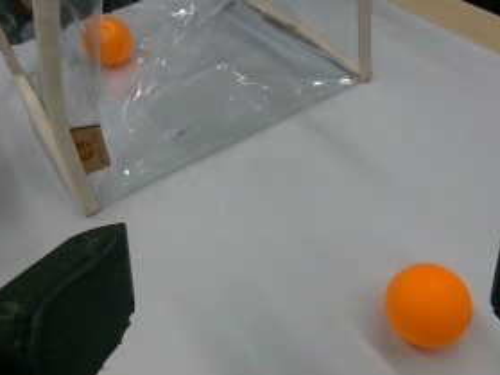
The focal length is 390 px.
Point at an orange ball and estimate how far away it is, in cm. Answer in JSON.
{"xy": [429, 300], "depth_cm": 17.3}
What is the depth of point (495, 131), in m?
0.28
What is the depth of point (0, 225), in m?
0.26
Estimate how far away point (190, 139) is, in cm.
29.9
